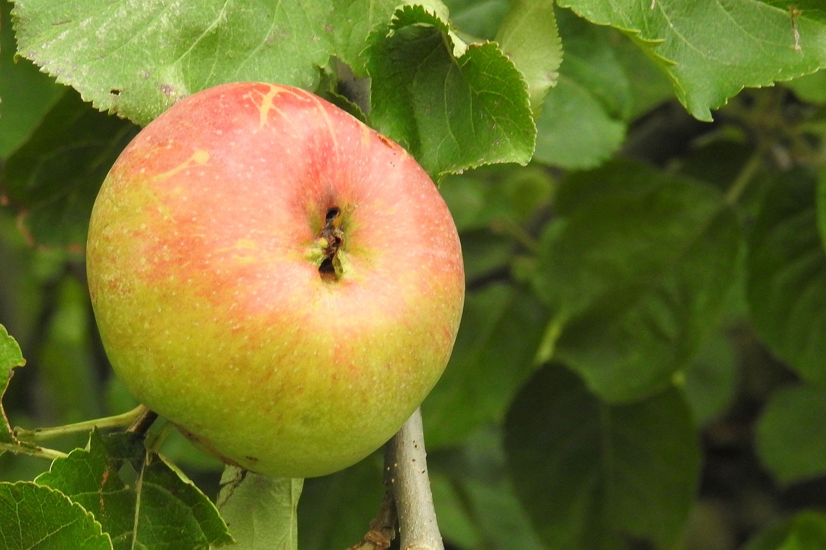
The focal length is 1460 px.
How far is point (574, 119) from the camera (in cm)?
41.9
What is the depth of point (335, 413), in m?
0.261
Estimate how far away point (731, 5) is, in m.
0.303
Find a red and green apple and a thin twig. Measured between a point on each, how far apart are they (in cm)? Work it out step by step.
Red and green apple: at (275, 277), depth ≈ 25.8 cm
Thin twig: at (80, 426), depth ≈ 28.7 cm
Difference in the image plane ≈ 5.1 cm
Depth difference = 28.7 − 25.8 = 2.9 cm
Distance = √(difference in the image plane² + depth difference²) = √(5.1² + 2.9²) = 5.9 cm
